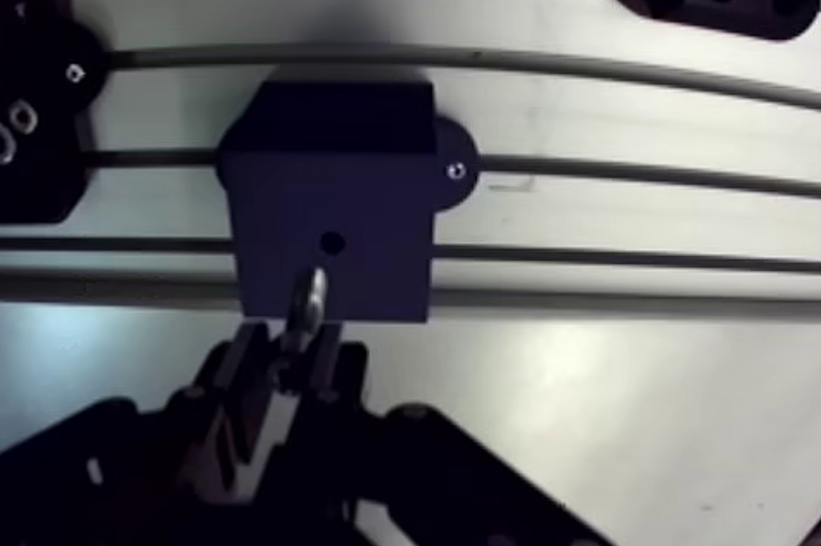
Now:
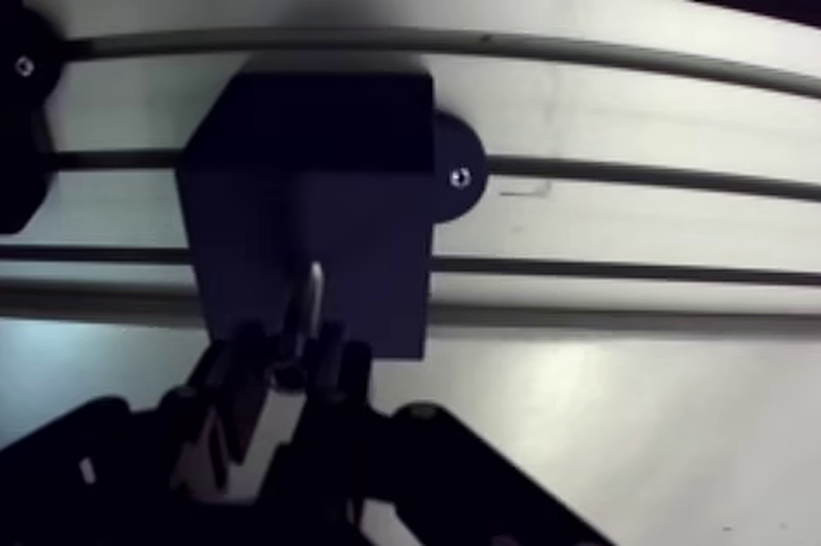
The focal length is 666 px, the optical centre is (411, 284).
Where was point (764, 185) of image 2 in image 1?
[725, 179]
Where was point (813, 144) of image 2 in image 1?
[767, 141]
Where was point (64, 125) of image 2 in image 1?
[107, 126]
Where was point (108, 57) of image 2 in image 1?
[148, 67]
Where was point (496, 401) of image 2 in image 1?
[488, 376]
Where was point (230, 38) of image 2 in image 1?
[258, 53]
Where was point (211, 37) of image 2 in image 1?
[241, 51]
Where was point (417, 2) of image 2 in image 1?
[419, 22]
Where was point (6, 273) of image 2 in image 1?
[43, 263]
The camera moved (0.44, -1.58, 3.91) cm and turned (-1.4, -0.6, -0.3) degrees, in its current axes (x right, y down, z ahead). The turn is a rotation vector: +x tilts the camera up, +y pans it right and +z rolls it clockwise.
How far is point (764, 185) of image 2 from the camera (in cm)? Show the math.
Match in image 1: (725, 179)
Lens distortion: too large to triangulate
Depth: about 26.5 cm
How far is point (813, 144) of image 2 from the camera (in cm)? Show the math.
Match in image 1: (767, 141)
Lens distortion: too large to triangulate
Depth: about 24.5 cm
